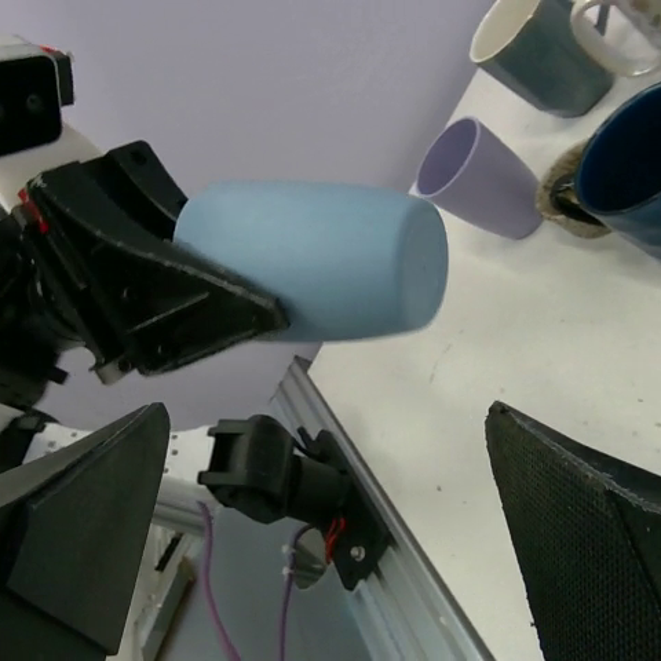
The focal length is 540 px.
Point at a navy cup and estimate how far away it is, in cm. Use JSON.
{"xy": [658, 171], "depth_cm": 36.1}
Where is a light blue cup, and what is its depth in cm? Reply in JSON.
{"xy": [350, 258], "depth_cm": 19.4}
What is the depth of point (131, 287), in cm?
23.2
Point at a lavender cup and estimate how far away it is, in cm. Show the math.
Location: (473, 175)
Opposite edges: (466, 219), (507, 146)
Size in the image = √((507 − 466)² + (219 − 146)²) = 84 px
Physical size ≈ 6.9 cm
Distance = focal length × physical size ÷ size in the image = 540 × 6.9 ÷ 84 = 44.4 cm
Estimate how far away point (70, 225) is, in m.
0.223
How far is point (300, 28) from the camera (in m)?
0.675
